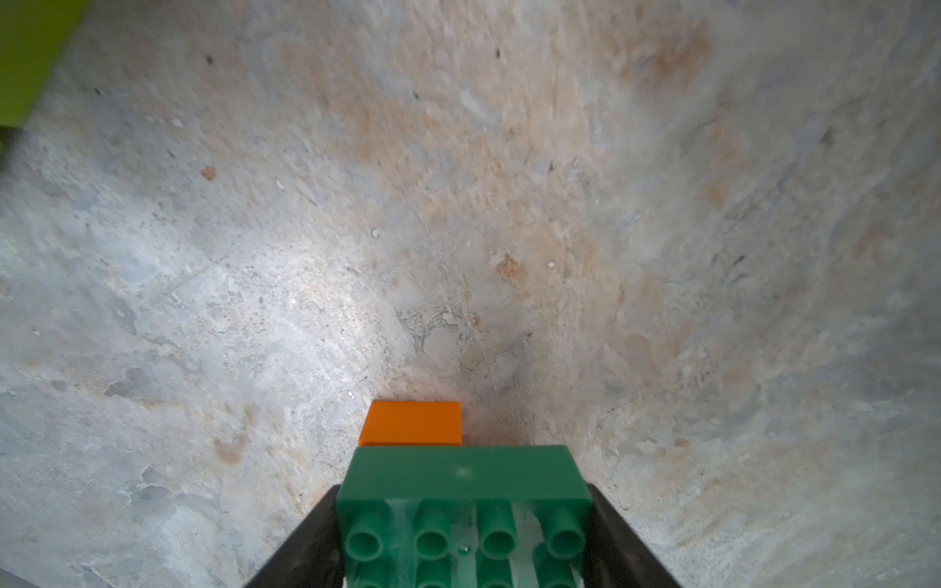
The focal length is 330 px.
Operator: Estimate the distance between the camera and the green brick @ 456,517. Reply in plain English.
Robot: In camera coordinates, the green brick @ 456,517 has a depth of 7.6 centimeters.
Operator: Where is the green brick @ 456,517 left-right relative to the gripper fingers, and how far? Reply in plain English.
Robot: The lateral shift required before the jaws line up with the green brick @ 456,517 is 0.1 centimeters to the left.
